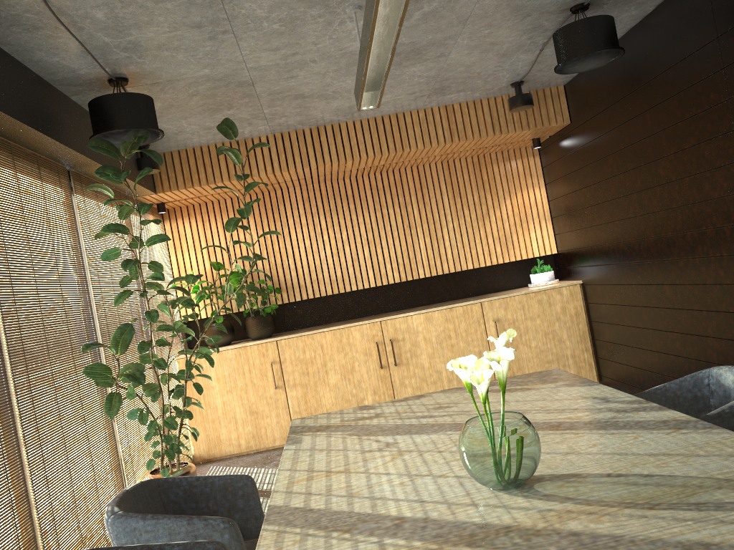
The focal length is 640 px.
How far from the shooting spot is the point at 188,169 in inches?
270

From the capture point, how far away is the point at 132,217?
668 cm

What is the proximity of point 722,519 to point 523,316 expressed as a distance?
5918mm

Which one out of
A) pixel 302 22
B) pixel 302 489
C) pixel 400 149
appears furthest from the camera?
pixel 400 149

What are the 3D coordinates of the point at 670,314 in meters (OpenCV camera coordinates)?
(2.75, 0.35, 5.75)

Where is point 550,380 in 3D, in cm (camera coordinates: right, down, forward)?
(114, 66, 394)

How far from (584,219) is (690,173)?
2178 mm

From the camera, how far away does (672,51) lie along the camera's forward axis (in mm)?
5006

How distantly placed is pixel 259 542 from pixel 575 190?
242 inches

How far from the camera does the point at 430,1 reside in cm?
422

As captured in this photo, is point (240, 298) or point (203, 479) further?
point (240, 298)

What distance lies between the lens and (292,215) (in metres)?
8.05

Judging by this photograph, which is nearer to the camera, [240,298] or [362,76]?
[362,76]

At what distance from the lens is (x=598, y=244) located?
7.00 meters

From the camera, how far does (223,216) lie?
8001 mm

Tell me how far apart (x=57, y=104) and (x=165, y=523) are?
3.15 meters

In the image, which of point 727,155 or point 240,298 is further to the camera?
point 240,298

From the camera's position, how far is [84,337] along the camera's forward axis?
484 cm

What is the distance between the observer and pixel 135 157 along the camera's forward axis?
6.31 meters

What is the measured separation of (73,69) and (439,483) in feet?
11.9

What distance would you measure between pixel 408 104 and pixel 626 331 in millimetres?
3318

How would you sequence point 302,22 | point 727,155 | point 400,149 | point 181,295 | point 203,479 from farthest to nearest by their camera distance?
point 181,295, point 400,149, point 727,155, point 302,22, point 203,479

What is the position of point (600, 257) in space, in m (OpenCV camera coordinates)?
(2.57, -0.19, 7.00)
